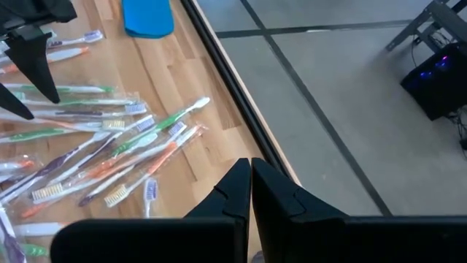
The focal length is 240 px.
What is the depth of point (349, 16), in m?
2.65
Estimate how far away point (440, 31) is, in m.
2.38
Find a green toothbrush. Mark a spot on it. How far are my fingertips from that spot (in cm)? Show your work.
Where the fingertips would meet: pixel (255, 171), depth ~ 10.9 cm
Green toothbrush: pixel (169, 121), depth ~ 39.3 cm
Ahead = object depth - fingertip depth = 39.3 - 10.9 = 28.4 cm
Right of the fingertips ~ -11.4 cm
Down from the fingertips ~ -3.3 cm
Total distance = sqrt(ahead**2 + right**2 + down**2) = sqrt(28.4**2 + (-11.4)**2 + (-3.3)**2) = 30.8 cm
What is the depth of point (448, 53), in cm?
194.8
